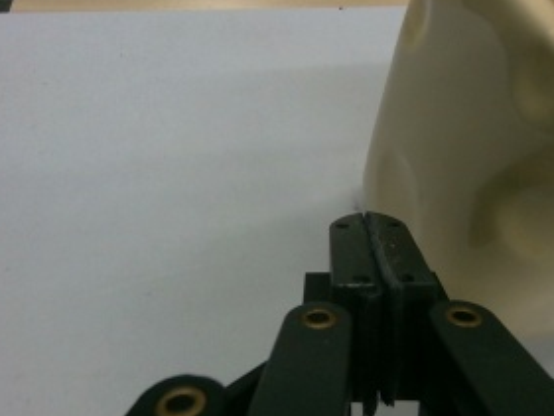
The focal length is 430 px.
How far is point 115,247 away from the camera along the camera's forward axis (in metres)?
0.168

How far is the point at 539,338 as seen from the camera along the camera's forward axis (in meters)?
0.145

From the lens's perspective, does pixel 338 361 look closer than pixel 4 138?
Yes

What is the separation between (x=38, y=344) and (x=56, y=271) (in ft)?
0.086

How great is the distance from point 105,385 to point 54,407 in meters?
0.015

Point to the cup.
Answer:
(545,131)

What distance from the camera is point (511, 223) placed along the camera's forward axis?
0.076m

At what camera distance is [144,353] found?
14.5 centimetres

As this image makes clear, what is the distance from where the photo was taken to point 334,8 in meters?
0.264

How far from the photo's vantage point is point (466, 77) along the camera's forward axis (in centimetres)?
7.3

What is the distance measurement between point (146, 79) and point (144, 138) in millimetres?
40

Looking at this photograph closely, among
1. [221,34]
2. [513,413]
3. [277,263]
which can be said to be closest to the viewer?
[513,413]

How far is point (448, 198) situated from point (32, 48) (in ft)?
0.753

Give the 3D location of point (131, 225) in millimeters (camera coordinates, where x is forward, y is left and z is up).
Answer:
(173, 56, -7)

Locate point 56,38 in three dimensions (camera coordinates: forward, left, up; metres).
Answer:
(0.238, 0.113, 0.088)

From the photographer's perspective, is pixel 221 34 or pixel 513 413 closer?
pixel 513 413

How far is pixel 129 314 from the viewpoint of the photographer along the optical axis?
0.153 m

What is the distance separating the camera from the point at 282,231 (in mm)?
172
